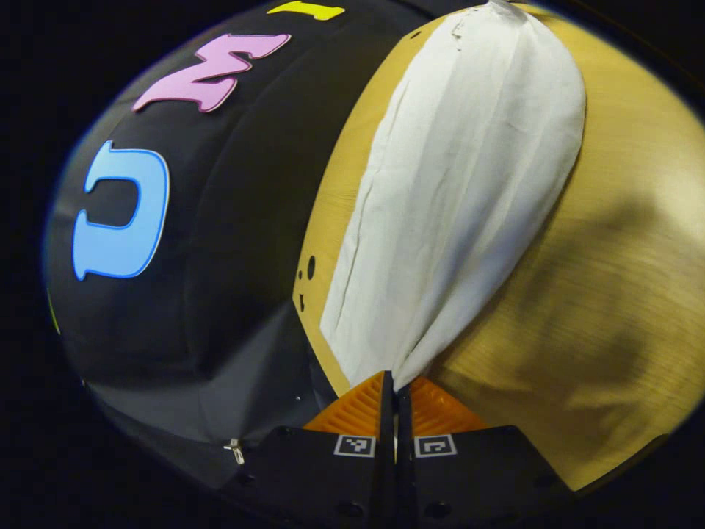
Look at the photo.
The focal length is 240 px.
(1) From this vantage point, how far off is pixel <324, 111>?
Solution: Estimated at 47.8 centimeters.
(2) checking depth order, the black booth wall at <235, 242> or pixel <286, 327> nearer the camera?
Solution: Should be the black booth wall at <235, 242>.
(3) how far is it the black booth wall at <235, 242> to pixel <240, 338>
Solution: approx 29.7 centimeters
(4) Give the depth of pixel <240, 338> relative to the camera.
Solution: It's 57.7 centimeters away.
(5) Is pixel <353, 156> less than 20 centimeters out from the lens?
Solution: Nope
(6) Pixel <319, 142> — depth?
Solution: Depth: 52.0 centimeters.
